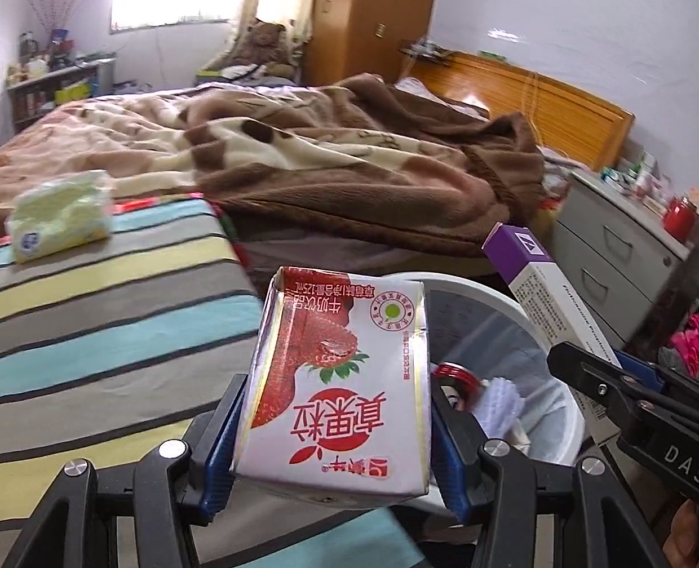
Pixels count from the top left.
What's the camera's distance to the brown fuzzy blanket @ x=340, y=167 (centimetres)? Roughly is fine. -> Approximately 72 centimetres.
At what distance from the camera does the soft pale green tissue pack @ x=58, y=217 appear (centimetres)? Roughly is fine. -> Approximately 28 centimetres.
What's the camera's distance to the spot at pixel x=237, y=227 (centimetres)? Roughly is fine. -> Approximately 50 centimetres.
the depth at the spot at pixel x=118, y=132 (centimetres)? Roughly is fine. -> Approximately 77 centimetres.
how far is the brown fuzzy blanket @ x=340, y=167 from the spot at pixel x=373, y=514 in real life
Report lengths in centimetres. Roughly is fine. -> Approximately 68 centimetres.
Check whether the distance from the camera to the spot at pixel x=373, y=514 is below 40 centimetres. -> Yes.
